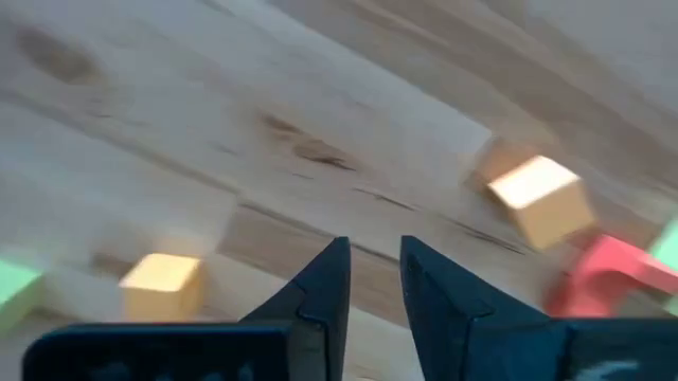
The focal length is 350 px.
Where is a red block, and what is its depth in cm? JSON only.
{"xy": [616, 269], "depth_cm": 18.8}
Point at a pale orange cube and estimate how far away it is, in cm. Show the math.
Location: (161, 285)
Endpoints: (122, 287), (202, 287)
Apparent span = 202 - 122 = 80 px
Actual span ≈ 4.3 cm
Depth = focal length * actual span / apparent span = 350 * 4.3 / 80 = 18.8 cm
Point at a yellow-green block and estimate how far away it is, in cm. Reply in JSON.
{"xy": [19, 278], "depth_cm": 19.7}
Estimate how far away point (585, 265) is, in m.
0.20
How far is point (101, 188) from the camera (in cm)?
18.6
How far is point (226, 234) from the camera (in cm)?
19.8
